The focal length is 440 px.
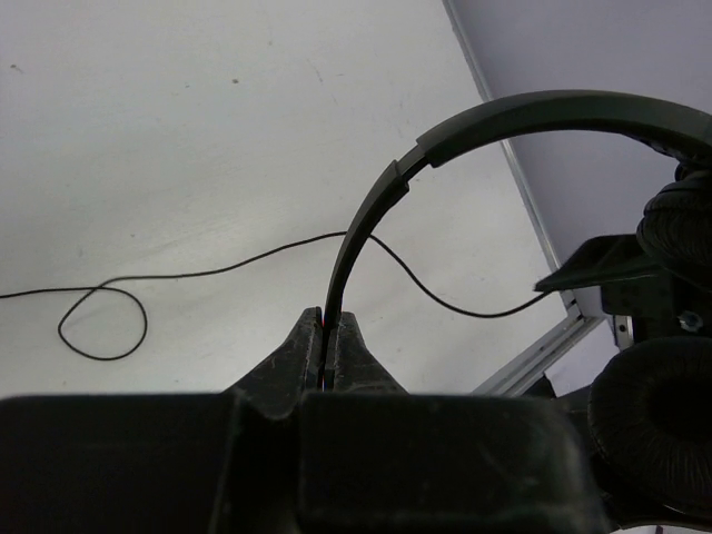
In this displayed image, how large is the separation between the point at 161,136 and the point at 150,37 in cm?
11.0

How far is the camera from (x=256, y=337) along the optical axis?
0.473 meters

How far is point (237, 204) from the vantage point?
0.483 m

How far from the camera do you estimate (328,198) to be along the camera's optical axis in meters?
0.538

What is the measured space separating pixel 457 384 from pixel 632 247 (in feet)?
1.137

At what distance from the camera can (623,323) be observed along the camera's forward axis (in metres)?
0.326

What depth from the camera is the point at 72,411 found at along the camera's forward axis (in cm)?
3.4

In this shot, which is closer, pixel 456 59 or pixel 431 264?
pixel 431 264

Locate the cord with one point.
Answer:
(220, 272)

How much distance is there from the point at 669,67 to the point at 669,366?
22.40 inches

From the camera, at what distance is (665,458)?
15.2 centimetres

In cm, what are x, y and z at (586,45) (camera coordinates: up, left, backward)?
(32.1, -33.9, -61.2)

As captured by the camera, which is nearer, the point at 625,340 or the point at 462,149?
the point at 462,149

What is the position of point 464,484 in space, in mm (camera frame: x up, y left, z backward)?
(-15, -8, -30)

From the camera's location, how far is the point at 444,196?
2.063 ft

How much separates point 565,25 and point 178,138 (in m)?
0.563

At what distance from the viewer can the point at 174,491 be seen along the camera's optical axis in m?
0.031

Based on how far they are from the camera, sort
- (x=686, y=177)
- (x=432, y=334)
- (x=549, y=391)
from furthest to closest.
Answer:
(x=549, y=391), (x=432, y=334), (x=686, y=177)
